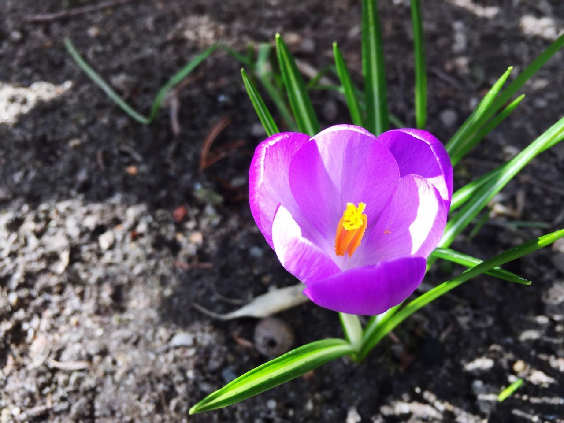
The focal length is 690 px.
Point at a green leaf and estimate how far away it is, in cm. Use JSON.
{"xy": [275, 372], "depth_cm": 15.7}
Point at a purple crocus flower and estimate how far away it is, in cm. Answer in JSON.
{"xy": [352, 211], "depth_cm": 16.1}
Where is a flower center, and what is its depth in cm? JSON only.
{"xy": [350, 229], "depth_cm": 16.2}
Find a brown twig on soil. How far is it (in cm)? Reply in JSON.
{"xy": [211, 140], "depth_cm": 25.4}
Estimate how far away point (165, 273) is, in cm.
22.1
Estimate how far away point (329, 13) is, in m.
0.30
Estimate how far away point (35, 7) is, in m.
0.29
